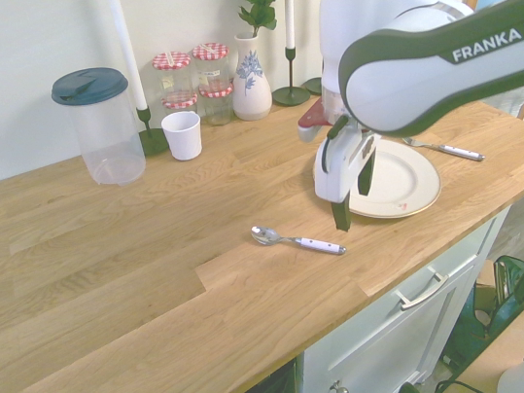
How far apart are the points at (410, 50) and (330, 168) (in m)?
0.189
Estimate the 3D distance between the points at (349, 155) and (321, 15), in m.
0.169
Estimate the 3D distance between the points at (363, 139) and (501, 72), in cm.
24.6
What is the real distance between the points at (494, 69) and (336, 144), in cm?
20.4
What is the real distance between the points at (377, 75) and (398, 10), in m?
0.117
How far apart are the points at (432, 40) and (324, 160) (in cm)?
19.2
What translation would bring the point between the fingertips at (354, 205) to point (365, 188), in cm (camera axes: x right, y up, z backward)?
2.2, 2.6, -2.2
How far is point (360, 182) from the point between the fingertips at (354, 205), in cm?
4.3
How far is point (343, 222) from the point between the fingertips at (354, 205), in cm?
5.0
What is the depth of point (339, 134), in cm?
46.6
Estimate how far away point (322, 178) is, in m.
0.469
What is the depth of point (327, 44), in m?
0.432
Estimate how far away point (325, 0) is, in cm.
41.2
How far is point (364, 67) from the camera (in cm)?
32.4
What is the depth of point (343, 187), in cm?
47.9
